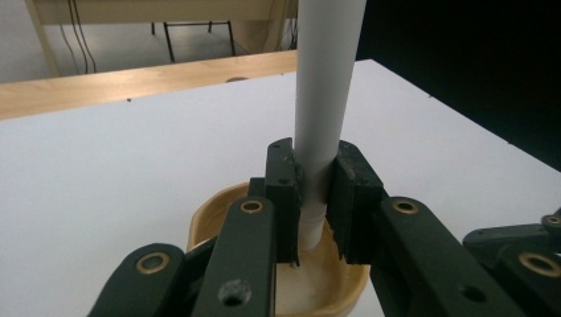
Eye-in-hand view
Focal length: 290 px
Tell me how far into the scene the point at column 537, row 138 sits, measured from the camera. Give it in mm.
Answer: approx. 721 millimetres
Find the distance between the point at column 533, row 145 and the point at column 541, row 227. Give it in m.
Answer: approx. 0.768 metres
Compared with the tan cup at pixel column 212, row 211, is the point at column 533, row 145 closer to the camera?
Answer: no
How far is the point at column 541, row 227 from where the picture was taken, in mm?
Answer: approx. 156 millimetres
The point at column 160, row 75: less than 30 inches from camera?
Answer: yes
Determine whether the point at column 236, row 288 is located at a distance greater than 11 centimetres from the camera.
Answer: no
